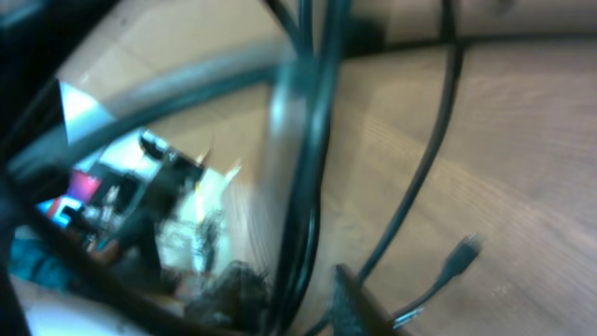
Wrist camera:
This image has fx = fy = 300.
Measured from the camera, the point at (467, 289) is 31.6 cm away.
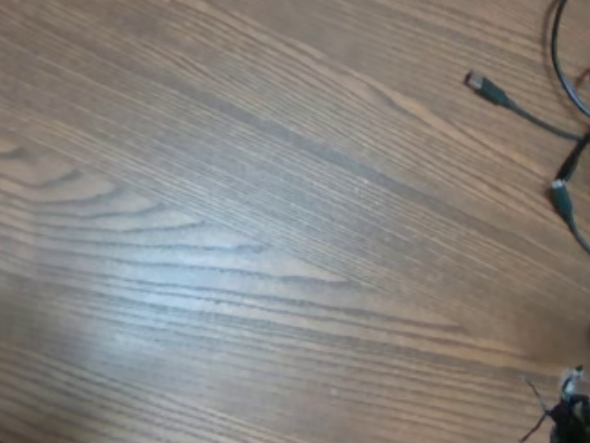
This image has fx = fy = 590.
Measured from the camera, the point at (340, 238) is 45.8 cm away.
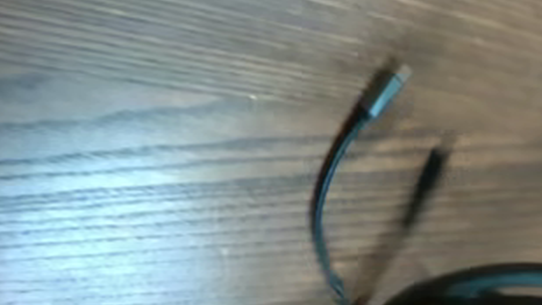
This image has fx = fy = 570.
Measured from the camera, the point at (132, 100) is 24.6 cm away.
